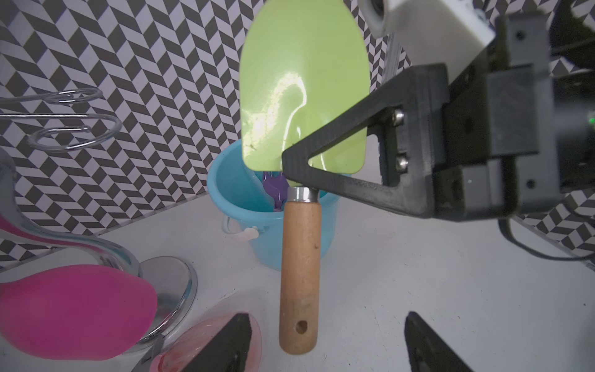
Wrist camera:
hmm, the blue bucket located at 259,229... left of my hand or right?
left

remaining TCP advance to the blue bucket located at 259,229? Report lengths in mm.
roughly 165 mm

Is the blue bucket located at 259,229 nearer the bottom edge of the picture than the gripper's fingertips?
no

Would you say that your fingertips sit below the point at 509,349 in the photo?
no

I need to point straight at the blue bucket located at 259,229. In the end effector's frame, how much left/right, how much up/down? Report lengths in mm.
67 mm to the left, then 76 mm down

